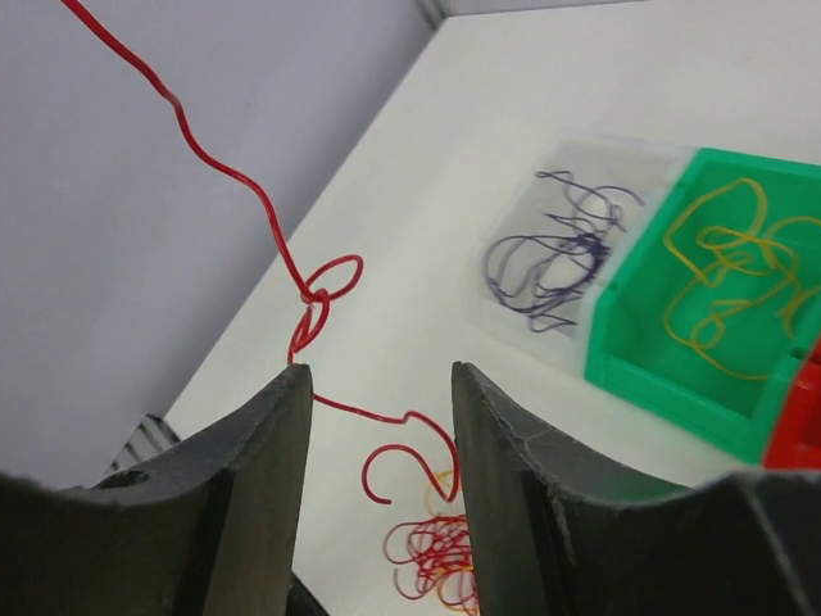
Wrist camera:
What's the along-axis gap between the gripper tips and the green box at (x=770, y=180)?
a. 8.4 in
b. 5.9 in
a
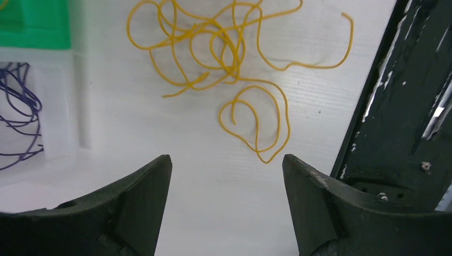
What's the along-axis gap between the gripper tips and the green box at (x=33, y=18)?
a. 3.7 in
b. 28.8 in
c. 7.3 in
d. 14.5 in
a
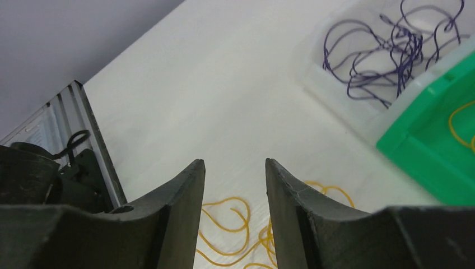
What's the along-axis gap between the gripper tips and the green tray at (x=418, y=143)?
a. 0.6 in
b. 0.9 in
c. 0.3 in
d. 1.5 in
d
